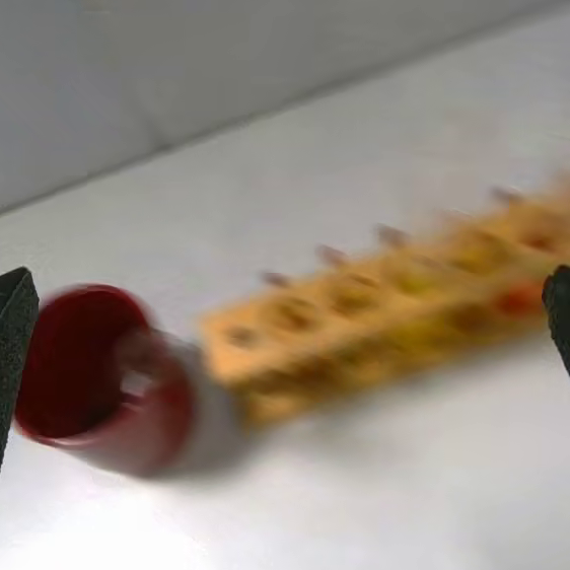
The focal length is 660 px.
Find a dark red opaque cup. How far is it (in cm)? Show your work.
Pixel: (134, 426)
Endpoints: (92, 464), (130, 295)
Span in pixels = √((130 - 92)² + (464 - 295)²) = 173 px
Physical span ≈ 8.5 cm
Distance from the camera = focal length × physical span / span in pixels = 660 × 8.5 / 173 = 32.4 cm
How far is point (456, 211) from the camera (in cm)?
39.9
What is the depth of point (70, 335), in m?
0.345
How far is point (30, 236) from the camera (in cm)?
47.4
